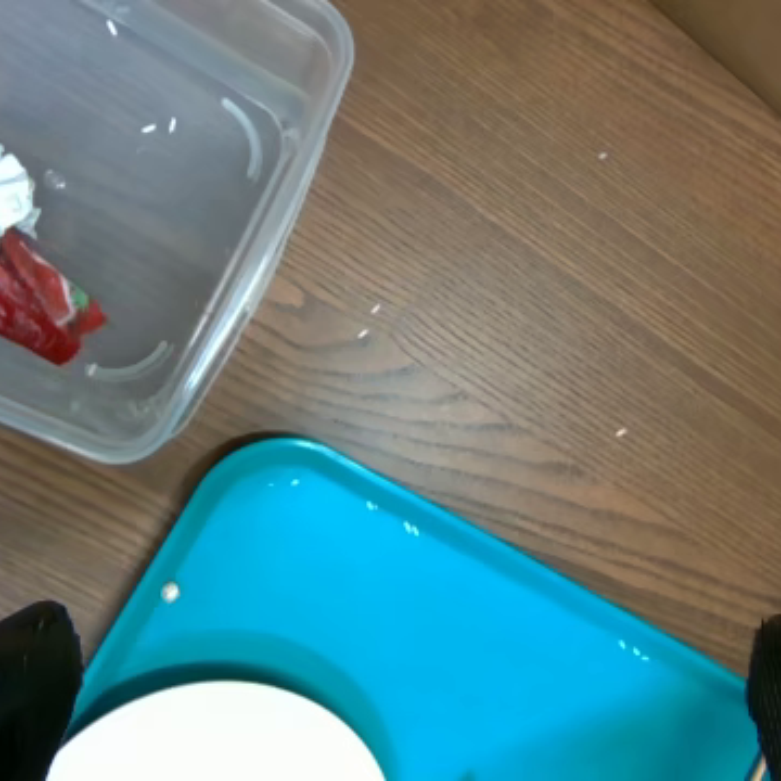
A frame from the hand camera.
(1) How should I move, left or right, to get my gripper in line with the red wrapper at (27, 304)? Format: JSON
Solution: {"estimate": "left"}
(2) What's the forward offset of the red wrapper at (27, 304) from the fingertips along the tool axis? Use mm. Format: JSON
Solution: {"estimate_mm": 212}
